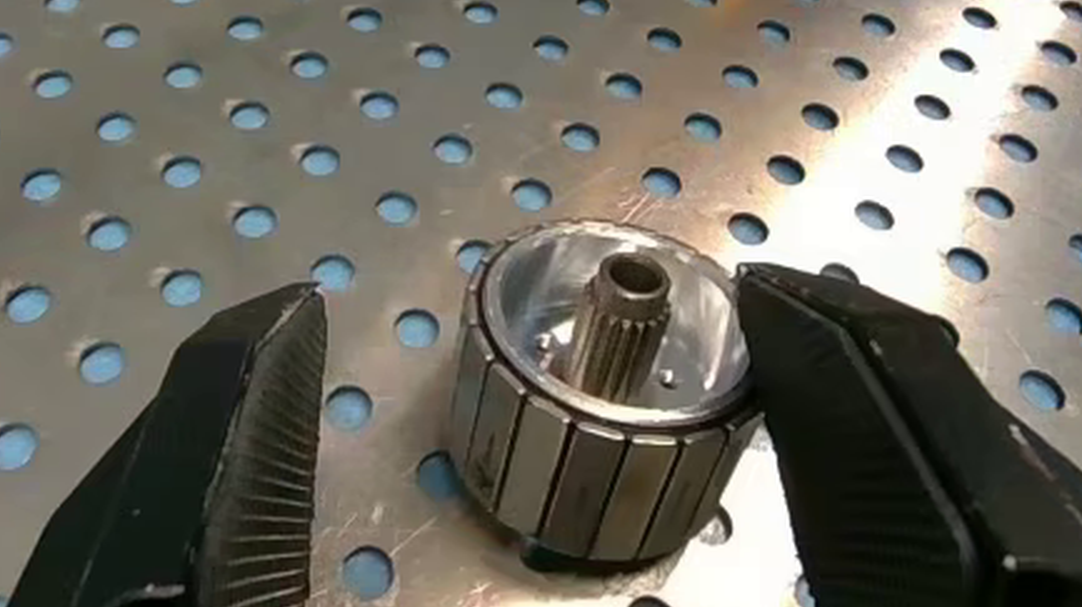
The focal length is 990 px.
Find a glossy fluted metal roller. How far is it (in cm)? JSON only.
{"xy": [603, 418], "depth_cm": 10.6}
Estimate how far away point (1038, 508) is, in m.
0.06
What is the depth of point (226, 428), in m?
0.07
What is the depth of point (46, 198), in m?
0.16
